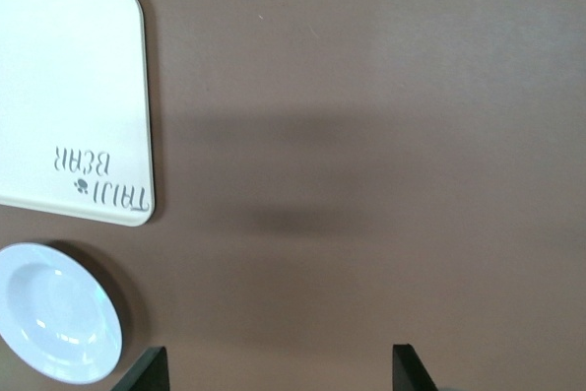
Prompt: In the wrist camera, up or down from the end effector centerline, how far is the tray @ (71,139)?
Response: 113mm up

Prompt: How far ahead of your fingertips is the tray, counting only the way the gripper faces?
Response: 311mm

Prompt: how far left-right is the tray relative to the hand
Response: 271mm left

